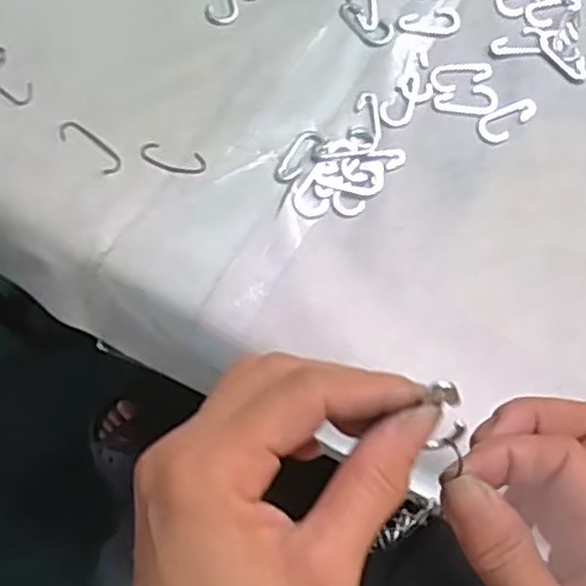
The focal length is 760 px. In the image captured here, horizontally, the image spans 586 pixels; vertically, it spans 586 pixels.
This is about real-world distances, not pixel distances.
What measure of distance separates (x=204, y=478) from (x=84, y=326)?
9.38 inches

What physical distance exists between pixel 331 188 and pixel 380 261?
0.051m

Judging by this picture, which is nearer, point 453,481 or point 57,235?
point 453,481

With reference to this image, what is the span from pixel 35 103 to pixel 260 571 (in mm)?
317

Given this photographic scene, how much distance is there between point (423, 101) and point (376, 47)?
0.145ft

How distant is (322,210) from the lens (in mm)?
408

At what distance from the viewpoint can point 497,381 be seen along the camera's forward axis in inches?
14.67

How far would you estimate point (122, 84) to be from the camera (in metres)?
0.429

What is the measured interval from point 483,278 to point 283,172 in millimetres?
122

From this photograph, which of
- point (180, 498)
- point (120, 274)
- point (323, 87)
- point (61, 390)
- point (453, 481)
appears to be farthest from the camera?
point (61, 390)

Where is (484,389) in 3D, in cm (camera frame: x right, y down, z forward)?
(9.6, 4.8, 37.3)

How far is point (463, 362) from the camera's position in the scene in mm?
373

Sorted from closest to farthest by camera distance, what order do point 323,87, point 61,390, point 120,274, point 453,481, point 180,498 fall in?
point 180,498 → point 453,481 → point 120,274 → point 323,87 → point 61,390

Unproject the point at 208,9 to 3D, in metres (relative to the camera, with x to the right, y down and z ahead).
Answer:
(-0.050, -0.167, 0.452)

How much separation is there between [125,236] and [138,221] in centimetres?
1.1

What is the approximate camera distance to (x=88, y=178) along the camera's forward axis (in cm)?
41.0

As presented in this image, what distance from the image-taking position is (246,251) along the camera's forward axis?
1.297 ft

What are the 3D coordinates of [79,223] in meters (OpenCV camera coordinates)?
(-0.112, -0.036, 0.401)

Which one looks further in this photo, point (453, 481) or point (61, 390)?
point (61, 390)

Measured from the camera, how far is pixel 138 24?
44.2cm

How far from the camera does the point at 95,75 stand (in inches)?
16.88

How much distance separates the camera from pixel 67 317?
0.416 m

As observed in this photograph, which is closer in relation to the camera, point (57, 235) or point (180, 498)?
point (180, 498)
